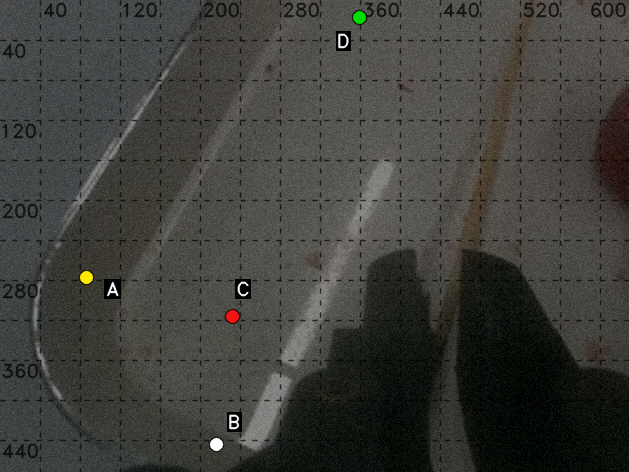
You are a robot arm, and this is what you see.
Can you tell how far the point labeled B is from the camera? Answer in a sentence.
It's about 111 millimeters away.
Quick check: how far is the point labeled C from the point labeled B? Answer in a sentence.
I get 26 millimeters.
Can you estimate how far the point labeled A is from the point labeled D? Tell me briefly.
90 millimeters or so.
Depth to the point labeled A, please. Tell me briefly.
Maybe 118 millimeters.
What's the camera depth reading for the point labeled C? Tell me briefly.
122 millimeters, roughly.
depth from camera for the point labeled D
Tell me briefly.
149 millimeters or so.
